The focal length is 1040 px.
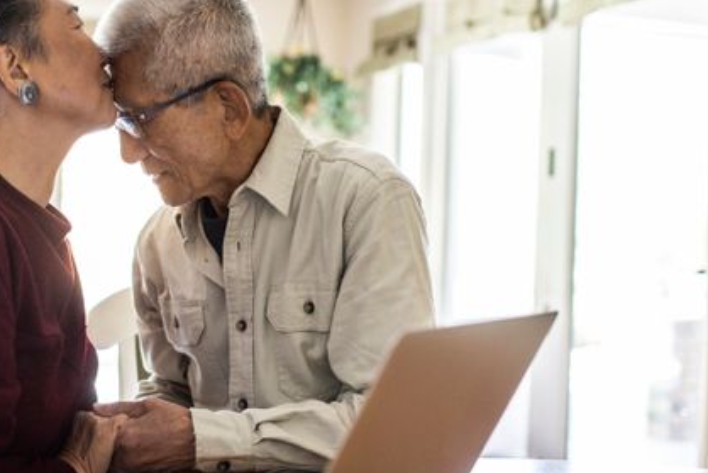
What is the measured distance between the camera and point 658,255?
158 inches

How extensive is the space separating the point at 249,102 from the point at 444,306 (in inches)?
148

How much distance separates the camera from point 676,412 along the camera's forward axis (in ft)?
13.4

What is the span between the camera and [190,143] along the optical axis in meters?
1.63

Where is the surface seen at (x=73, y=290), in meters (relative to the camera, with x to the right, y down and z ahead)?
(-0.37, 0.07, 1.37)

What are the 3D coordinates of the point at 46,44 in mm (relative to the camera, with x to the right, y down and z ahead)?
(-407, -254, 1371)

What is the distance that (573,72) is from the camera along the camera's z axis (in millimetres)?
4387

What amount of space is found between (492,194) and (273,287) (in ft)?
11.5

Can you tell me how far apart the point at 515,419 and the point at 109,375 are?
2163 millimetres

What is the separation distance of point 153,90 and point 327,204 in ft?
1.04

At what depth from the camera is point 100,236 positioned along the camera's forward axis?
5.67 metres

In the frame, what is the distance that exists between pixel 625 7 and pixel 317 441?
10.7 feet

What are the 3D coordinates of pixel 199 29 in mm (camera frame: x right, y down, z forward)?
(-232, -309, 1569)

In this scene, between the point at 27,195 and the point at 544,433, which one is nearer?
the point at 27,195

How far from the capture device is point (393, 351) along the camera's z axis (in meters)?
0.76

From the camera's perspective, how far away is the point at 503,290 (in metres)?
4.95

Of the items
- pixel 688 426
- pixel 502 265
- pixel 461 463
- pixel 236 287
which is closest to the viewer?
pixel 461 463

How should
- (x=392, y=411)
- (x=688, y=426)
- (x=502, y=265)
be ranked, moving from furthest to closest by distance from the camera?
(x=502, y=265), (x=688, y=426), (x=392, y=411)

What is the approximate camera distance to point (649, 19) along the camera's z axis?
13.6ft

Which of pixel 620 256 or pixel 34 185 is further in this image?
pixel 620 256

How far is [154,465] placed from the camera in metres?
1.33

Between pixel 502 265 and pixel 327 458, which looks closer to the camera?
pixel 327 458

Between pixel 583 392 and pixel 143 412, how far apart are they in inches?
130
